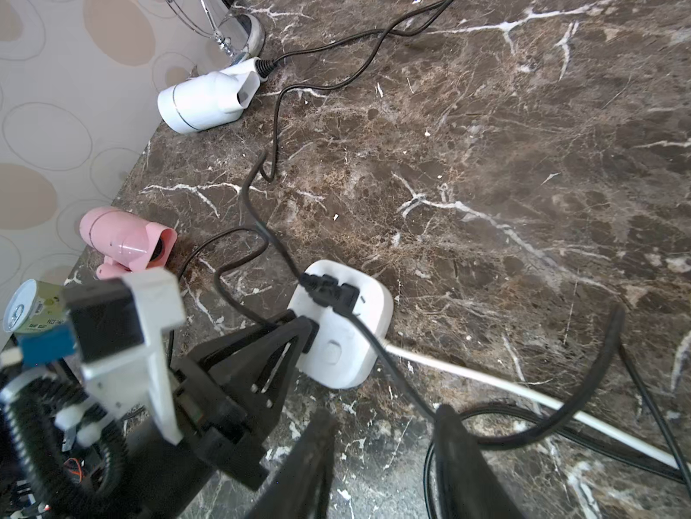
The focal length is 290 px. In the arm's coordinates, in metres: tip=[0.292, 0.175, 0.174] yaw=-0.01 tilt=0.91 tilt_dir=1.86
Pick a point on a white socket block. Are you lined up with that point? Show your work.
White socket block: pixel (338, 361)
Spot straight below the gripper: (455, 402)
Error right in the picture ≈ -0.095 m
Error up in the picture ≈ 0.030 m
Picture right, in the arm's axes = (cos(yaw), sin(yaw)) = (cos(-0.01), sin(-0.01)) = (1.000, -0.010)
Picture up, in the arm's axes = (-sin(yaw), cos(yaw)) = (0.010, 1.000)
Move = error right * picture right + error up * picture up = -0.095 * (1.000, -0.010) + 0.030 * (0.010, 1.000) = (-0.095, 0.031) m
New position = tip + move = (0.292, 0.175) + (-0.095, 0.031) = (0.197, 0.206) m
Length of the move = sqrt((-0.095)^2 + 0.031^2) = 0.100 m
Lined up (within 0.02 m)? 0.100 >= 0.02, so no
